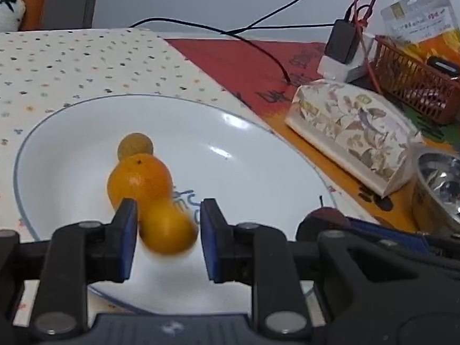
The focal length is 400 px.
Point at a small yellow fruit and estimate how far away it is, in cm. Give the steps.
Pixel: (168, 230)
Edges: (146, 211), (187, 249)
Size in the image = sqrt((187 - 146)**2 + (249 - 211)**2) = 56 px
Real size ~ 2.0 cm
Distance from the camera = focal length * real size / size in the image = 400 * 2.0 / 56 = 14.3 cm
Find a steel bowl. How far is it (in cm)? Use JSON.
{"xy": [456, 196], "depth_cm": 30.8}
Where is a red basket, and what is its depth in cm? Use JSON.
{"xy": [417, 84], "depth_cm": 57.4}
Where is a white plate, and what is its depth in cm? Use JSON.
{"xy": [221, 156], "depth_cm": 30.5}
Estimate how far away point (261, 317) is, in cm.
6.3
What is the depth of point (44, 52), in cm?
44.8
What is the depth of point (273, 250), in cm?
9.0
